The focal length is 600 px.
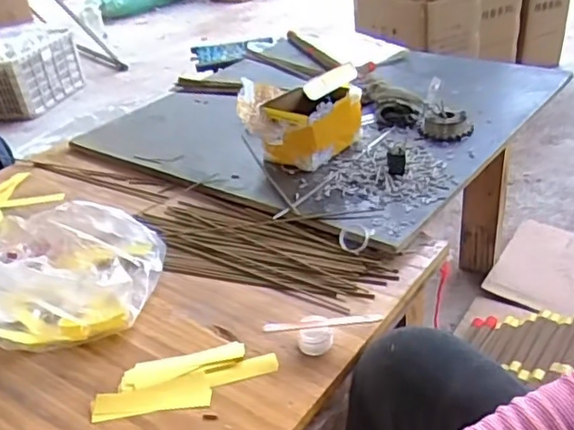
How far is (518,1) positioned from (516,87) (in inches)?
46.54

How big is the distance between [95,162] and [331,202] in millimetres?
451

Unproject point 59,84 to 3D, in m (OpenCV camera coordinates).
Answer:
(-0.995, -0.571, 2.652)

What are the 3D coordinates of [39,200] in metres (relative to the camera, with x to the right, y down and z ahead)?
(-0.391, -0.022, 0.958)

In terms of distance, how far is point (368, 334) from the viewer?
627mm

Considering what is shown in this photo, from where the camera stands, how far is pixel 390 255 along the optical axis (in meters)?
0.72

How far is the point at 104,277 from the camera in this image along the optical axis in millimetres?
705

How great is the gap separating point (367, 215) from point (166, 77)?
2.17 m

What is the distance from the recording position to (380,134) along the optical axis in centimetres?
99.7

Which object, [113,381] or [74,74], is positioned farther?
[74,74]

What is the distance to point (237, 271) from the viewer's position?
0.74 meters

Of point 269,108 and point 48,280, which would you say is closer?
point 48,280

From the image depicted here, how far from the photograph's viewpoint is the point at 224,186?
0.89 meters

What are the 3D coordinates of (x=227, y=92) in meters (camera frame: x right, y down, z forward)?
(-0.122, -0.251, 1.233)

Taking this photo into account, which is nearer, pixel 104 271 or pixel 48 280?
pixel 48 280

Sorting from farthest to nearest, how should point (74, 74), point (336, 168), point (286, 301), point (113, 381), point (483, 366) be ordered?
1. point (74, 74)
2. point (336, 168)
3. point (286, 301)
4. point (113, 381)
5. point (483, 366)

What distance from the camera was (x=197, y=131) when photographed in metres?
1.08

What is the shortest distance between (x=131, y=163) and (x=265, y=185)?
9.93 inches

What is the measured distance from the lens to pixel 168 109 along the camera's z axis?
1.17 metres

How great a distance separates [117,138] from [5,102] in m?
1.60

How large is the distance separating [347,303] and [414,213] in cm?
17.0

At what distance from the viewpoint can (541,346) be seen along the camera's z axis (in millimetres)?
977

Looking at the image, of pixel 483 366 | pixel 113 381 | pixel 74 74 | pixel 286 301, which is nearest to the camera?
pixel 483 366
